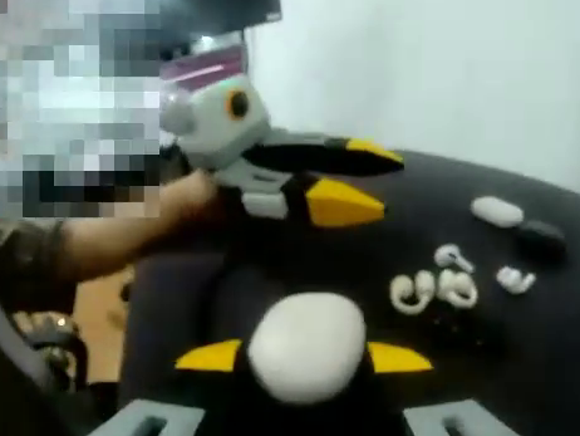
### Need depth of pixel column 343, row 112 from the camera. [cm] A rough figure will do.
103

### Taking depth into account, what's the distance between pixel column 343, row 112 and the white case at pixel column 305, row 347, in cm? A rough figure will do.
108

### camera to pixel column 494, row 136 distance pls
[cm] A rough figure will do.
46

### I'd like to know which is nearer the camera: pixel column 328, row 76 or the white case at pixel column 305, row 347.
white case at pixel column 305, row 347

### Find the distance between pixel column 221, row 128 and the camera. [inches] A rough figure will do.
8

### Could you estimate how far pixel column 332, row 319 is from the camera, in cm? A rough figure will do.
10

